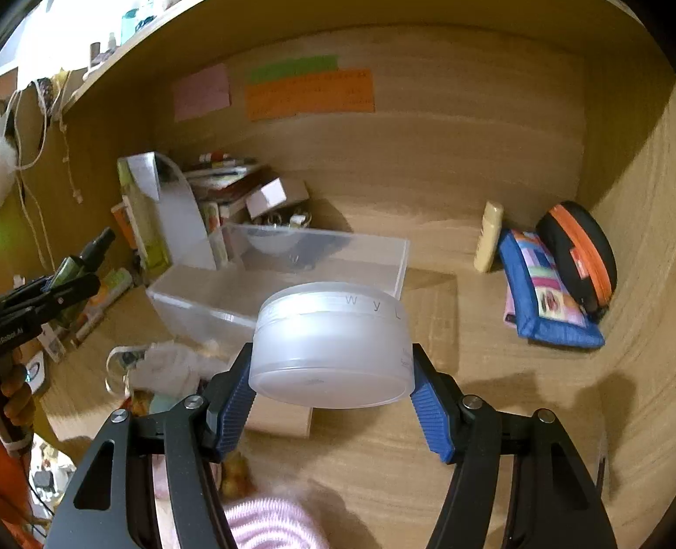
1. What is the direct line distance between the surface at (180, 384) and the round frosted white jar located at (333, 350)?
approx. 7.9 in
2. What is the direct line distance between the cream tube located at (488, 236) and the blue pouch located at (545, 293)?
approx. 4.8 in
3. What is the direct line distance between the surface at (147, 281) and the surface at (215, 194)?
approx. 8.2 in
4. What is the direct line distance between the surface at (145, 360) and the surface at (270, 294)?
approx. 7.2 in
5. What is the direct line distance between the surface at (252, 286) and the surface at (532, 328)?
approx. 13.7 in
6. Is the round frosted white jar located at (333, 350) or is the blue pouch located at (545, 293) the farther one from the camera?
the blue pouch
